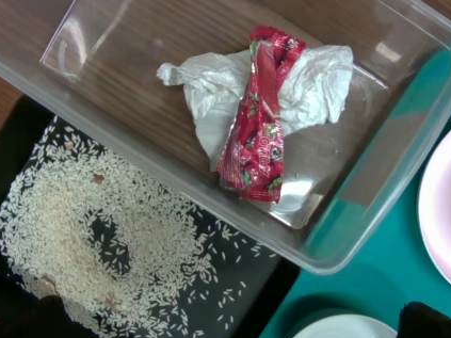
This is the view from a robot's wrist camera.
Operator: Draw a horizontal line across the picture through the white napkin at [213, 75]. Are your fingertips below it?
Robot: Yes.
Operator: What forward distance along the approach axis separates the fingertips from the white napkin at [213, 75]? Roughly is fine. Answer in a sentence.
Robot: Only counting the approach direction, the white napkin is forward of the fingertip plane by 20 cm.
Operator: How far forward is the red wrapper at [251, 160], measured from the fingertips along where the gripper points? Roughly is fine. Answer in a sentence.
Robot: To be level with the red wrapper, the gripper must still advance 18 cm.
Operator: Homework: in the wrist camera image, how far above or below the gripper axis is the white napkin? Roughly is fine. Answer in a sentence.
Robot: In the wrist camera image, the vertical offset of the white napkin from the gripper's pointing line is 4 cm up.
